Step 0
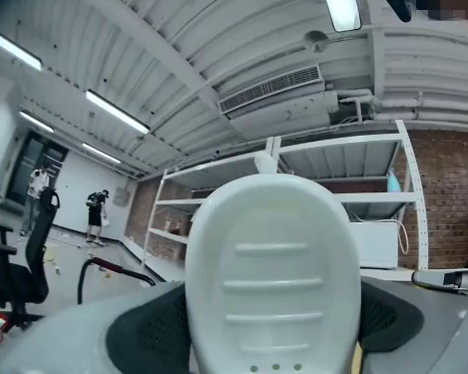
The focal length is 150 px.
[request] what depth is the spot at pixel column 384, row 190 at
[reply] Approx. 0.96 m
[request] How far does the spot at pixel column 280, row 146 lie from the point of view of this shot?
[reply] Approx. 1.13 m
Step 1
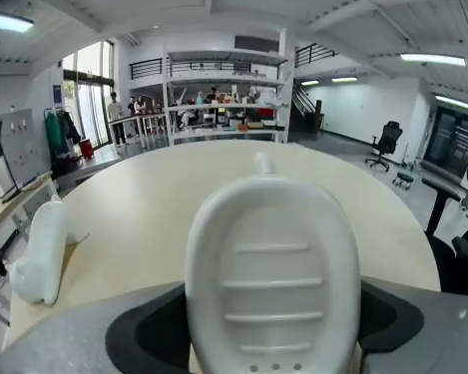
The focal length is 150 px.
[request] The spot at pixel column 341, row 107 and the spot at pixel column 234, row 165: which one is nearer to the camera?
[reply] The spot at pixel column 234, row 165
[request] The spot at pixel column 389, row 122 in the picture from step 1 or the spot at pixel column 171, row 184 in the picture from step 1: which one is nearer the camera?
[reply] The spot at pixel column 171, row 184 in the picture from step 1
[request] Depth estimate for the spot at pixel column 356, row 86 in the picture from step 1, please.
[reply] Approx. 3.58 m
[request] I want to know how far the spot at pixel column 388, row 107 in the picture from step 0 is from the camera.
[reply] Approx. 0.86 m
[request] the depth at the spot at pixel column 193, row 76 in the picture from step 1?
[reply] Approx. 1.95 m
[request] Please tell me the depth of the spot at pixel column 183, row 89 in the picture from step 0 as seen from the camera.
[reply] Approx. 1.91 m
